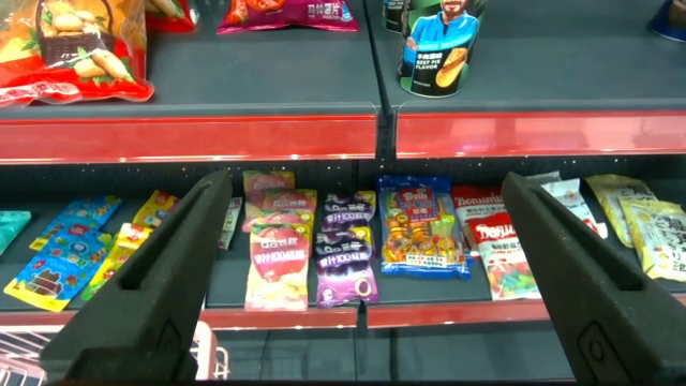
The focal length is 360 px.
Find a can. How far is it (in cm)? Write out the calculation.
Position in the image: (444, 20)
Endpoints: (405, 43), (471, 50)
Apparent size = √((471 − 405)² + (50 − 43)²) = 66 px
True size ≈ 5.7 cm
Distance = focal length × true size / apparent size = 360 × 5.7 / 66 = 31.1 cm
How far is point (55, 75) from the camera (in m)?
0.319
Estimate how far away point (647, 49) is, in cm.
40.8
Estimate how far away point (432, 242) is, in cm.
67.7
